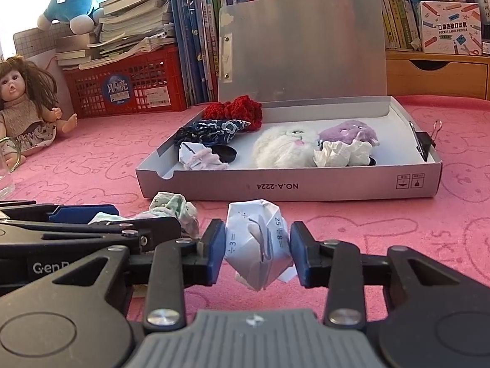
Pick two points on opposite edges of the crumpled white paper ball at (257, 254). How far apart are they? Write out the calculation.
True span ≈ 4.0 cm
Edge pixels: (252, 200), (261, 290)
Span in the image = √((261 − 252)² + (290 − 200)²) = 90 px
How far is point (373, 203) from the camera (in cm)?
26.5
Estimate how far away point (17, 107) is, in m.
0.528
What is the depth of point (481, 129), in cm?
37.3
